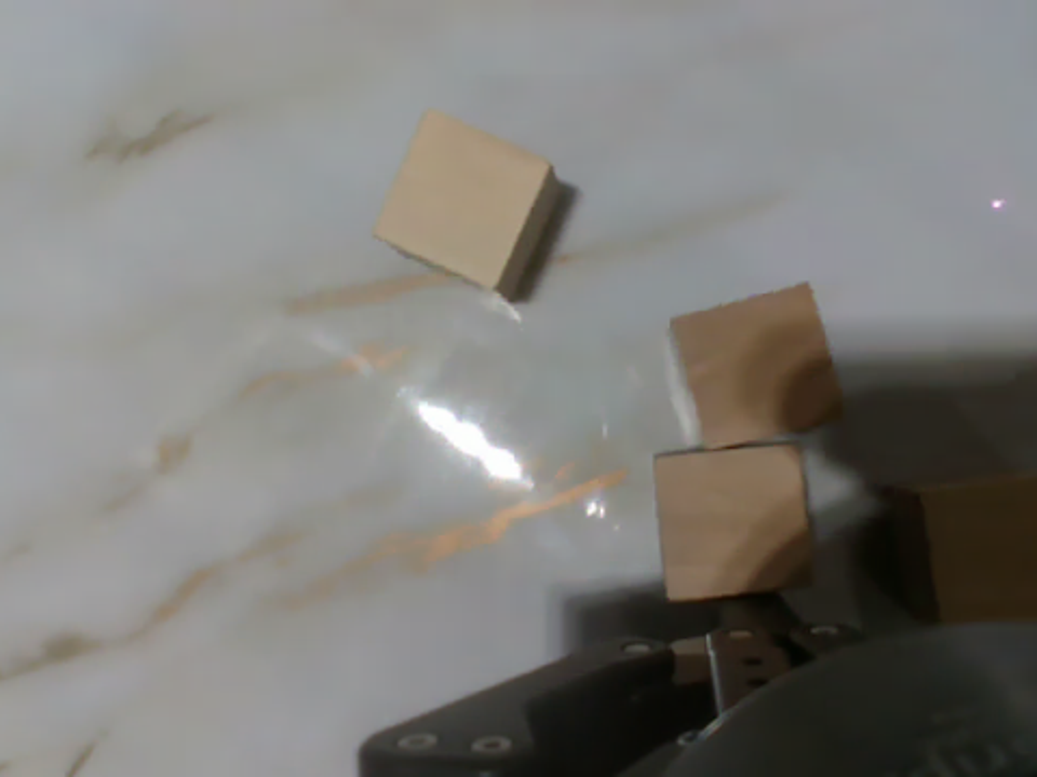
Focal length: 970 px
(1) Could you tell me the width of the tiny tan block at column 731, row 493 (cm)? No need to be exact. Answer in JSON.
Solution: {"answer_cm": 3}
